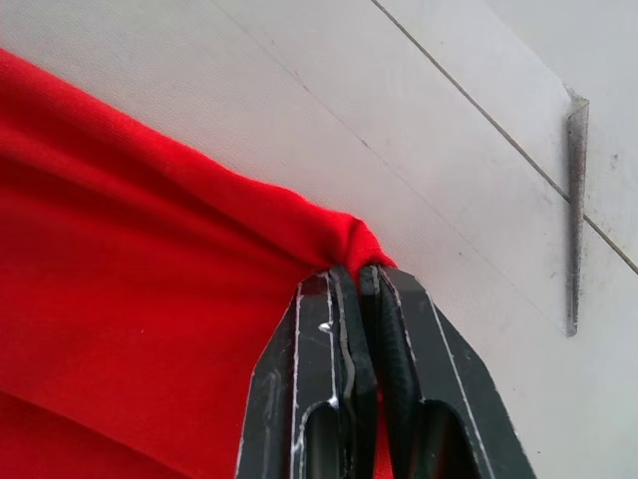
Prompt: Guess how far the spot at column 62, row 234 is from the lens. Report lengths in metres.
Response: 0.09 m.

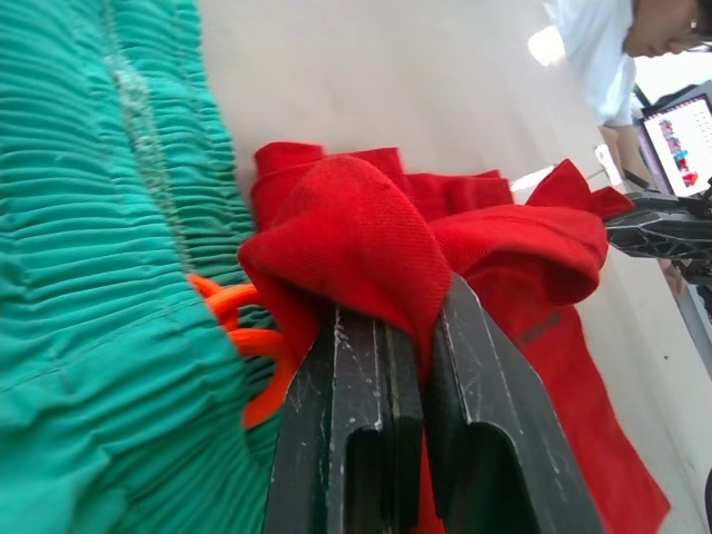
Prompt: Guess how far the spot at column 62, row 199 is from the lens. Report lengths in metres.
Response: 0.08 m.

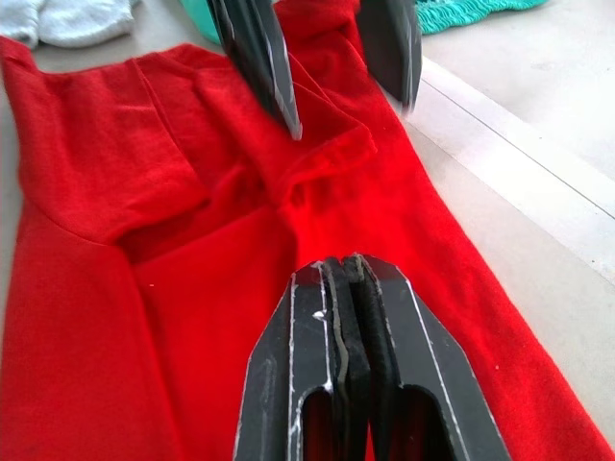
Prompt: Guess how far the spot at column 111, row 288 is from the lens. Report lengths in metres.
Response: 0.14 m.

